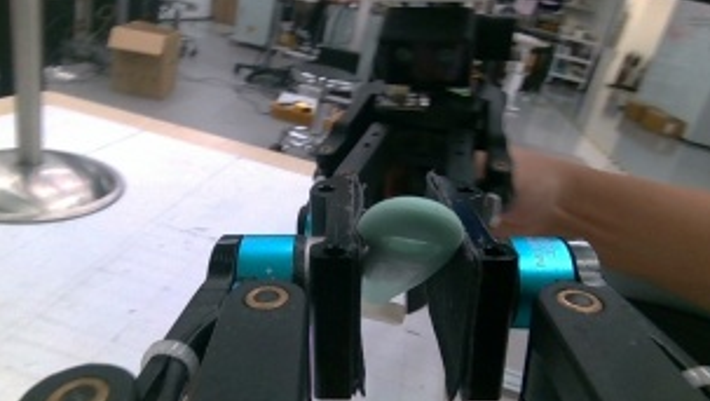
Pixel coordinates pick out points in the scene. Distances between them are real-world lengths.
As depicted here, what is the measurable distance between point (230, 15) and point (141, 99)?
1571 millimetres

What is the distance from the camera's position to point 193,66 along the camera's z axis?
3.554 metres

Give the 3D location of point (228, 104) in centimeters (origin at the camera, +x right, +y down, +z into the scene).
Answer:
(-76.6, -57.9, 304.3)

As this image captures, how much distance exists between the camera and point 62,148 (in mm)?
506

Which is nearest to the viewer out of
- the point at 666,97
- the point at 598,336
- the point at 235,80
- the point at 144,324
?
the point at 598,336

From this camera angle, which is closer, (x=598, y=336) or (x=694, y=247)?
(x=598, y=336)

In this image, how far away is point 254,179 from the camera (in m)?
0.547

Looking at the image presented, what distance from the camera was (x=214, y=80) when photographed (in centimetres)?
348.8

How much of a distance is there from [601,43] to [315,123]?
3.259 m

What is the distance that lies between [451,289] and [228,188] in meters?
0.446

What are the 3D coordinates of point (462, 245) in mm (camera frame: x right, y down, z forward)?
(18, 8, 87)

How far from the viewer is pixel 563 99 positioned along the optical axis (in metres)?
4.798

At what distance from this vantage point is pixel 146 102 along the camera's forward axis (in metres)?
2.758

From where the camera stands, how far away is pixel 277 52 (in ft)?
12.259

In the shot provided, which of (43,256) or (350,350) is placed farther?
(43,256)

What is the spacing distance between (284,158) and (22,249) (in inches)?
13.44

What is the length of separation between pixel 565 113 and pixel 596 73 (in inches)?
16.99

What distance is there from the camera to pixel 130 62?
8.863 feet

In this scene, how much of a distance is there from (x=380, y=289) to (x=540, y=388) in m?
0.034

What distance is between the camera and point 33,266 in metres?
0.330

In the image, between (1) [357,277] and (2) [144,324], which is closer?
(1) [357,277]

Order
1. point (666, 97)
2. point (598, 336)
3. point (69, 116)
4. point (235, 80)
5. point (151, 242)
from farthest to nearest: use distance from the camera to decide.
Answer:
point (666, 97)
point (235, 80)
point (69, 116)
point (151, 242)
point (598, 336)

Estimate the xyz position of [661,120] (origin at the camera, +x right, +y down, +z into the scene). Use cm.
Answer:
(270.9, -70.5, 453.3)
